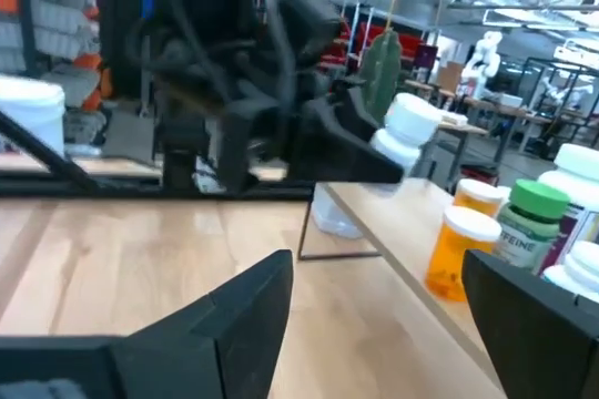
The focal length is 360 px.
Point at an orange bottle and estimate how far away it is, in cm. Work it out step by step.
Position in the image: (469, 232)
Edge pixels: (442, 297), (476, 212)
Span in the image = √((476 - 442)² + (297 - 212)²) = 92 px
Actual span ≈ 7.4 cm
Distance from the camera = focal length · actual span / span in the image = 360 · 7.4 / 92 = 29.0 cm
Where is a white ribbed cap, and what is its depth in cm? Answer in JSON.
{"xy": [586, 161], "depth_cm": 30.3}
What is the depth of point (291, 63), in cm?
25.3
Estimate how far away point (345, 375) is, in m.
0.38
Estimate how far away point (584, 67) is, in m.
4.87
